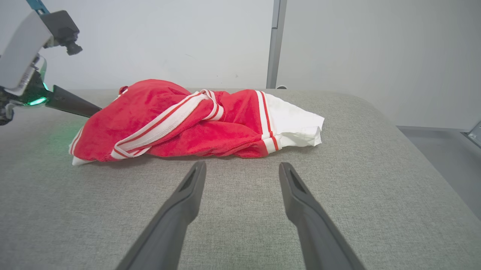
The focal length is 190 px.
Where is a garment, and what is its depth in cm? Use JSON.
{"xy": [161, 121], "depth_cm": 22.1}
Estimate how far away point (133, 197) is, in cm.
20.9
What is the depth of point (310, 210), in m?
0.07
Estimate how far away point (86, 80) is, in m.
0.62
